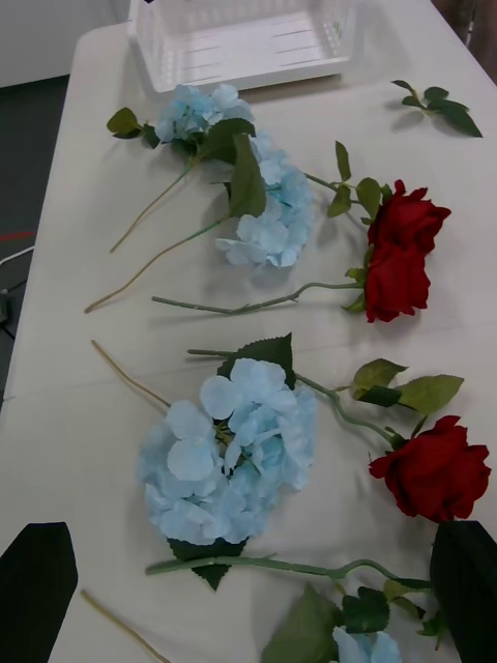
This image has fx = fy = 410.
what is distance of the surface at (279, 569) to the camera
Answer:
Approximately 0.346 m
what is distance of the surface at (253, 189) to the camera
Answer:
Approximately 0.431 m
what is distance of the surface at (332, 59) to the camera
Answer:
Approximately 0.649 m
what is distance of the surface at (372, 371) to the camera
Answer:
Approximately 0.408 m
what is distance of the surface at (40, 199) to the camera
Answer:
Approximately 1.820 m
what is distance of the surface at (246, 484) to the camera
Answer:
Approximately 0.334 m
